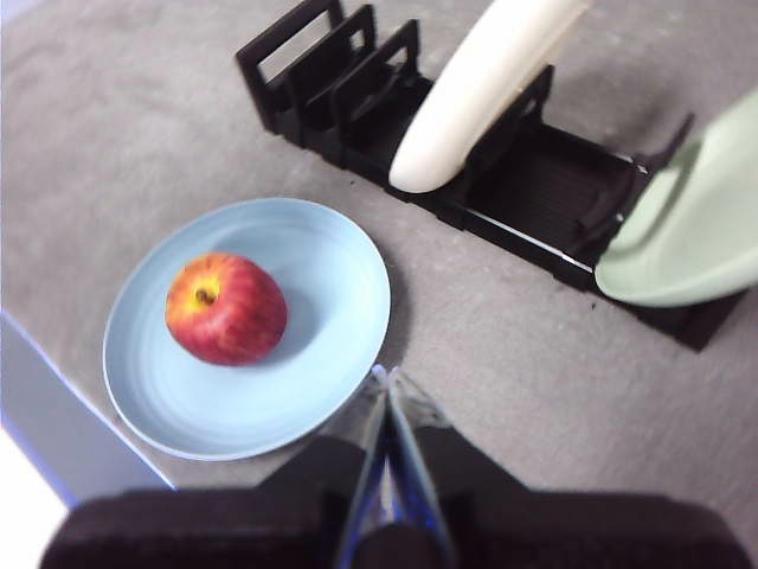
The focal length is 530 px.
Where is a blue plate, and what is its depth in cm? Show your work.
Pixel: (198, 409)
Opposite edges: (115, 406), (376, 252)
Apparent size = sqrt((376 - 115)^2 + (406 - 252)^2) = 303 px
Physical size: about 20.0 cm
Distance = focal length * physical size / apparent size = 530 * 20.0 / 303 = 35.0 cm
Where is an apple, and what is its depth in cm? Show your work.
Pixel: (225, 305)
Opposite edges: (183, 268), (267, 352)
Apparent size = sqrt((267 - 183)^2 + (352 - 268)^2) = 119 px
Physical size: about 7.5 cm
Distance = focal length * physical size / apparent size = 530 * 7.5 / 119 = 33.4 cm
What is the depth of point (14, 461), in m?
0.361
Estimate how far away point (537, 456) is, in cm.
31.7
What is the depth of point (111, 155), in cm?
51.1
